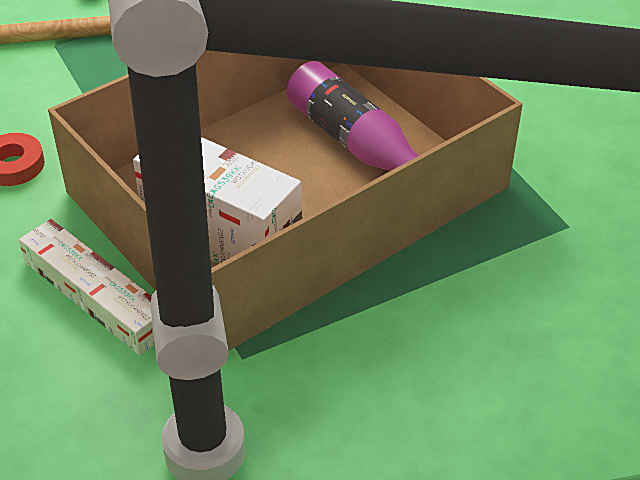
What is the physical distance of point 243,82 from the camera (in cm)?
131.8

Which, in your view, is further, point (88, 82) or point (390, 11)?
point (88, 82)

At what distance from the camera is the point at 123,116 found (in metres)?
1.228

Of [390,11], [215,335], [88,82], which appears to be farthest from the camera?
[88,82]

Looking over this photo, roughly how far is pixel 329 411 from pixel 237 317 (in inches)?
4.97

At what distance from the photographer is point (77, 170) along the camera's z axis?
117.4cm

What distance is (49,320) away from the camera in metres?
1.116

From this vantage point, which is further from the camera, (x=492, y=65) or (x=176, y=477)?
(x=176, y=477)

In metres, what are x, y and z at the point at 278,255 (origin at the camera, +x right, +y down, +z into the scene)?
(-0.039, 0.015, 1.047)

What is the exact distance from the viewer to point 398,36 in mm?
687

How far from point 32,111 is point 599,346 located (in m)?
0.725

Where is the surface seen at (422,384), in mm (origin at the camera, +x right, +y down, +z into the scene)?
(98, 138, 1060)

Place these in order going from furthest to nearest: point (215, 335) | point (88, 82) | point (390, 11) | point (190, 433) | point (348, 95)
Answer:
point (88, 82), point (348, 95), point (190, 433), point (215, 335), point (390, 11)

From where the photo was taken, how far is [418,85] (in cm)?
129.8

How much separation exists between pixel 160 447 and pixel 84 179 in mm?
316

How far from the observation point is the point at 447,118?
50.44 inches

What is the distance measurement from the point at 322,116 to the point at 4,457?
523 mm

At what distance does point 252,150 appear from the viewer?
129.2 cm

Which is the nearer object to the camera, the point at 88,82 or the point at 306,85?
the point at 306,85

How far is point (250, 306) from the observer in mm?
1067

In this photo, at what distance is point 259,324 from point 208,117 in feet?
1.068

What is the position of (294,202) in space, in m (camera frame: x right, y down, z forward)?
(-0.026, -0.038, 1.114)

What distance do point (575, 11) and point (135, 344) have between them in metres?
0.789
